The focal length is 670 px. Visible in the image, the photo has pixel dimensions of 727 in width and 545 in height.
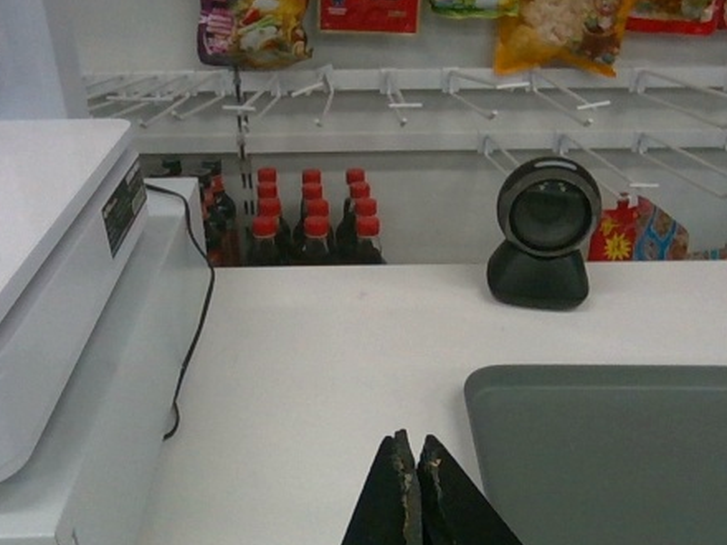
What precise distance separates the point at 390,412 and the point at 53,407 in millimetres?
259

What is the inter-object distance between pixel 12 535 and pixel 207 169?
842 millimetres

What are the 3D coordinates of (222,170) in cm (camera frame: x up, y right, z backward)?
(16.3, -22.8, -107.9)

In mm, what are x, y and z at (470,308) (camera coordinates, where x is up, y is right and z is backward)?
(-34, 99, -628)

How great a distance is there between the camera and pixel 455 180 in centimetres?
112.6

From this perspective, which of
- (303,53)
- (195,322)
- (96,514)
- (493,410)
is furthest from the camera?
(303,53)

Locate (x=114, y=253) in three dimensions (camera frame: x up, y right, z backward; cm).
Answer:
(1.1, -14.9, -39.8)

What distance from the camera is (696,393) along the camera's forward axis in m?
0.513

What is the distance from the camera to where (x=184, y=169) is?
106.2 centimetres

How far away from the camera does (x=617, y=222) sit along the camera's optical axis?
1.123m

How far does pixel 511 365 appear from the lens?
51.4 centimetres

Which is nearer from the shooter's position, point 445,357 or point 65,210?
point 65,210

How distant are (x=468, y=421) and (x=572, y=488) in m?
0.088

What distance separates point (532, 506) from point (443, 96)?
0.772 metres

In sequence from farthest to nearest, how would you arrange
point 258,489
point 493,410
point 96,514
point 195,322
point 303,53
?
1. point 303,53
2. point 195,322
3. point 493,410
4. point 258,489
5. point 96,514

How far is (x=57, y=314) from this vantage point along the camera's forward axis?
0.986 ft

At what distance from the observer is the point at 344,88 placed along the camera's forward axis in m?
1.028

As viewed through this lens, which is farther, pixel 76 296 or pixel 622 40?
pixel 622 40

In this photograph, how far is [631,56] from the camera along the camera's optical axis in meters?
1.049

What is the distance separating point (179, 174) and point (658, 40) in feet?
2.501

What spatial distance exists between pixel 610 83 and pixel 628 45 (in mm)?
59

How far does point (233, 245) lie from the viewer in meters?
1.039

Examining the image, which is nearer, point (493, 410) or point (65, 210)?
point (65, 210)
